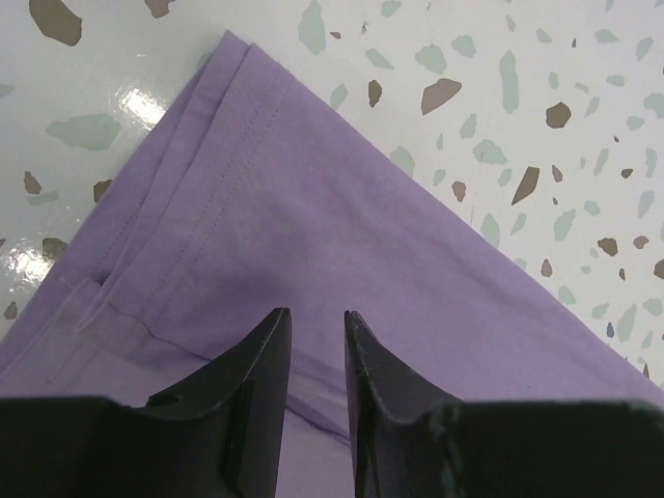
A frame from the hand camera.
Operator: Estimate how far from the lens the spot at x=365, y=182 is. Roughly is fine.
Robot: I'd estimate 19 cm.
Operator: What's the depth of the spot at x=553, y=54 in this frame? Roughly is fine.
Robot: Depth: 23 cm.
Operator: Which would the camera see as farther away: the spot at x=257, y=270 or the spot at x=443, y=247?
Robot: The spot at x=443, y=247 is the more distant one.
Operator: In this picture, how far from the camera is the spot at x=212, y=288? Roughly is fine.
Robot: That's 17 cm.
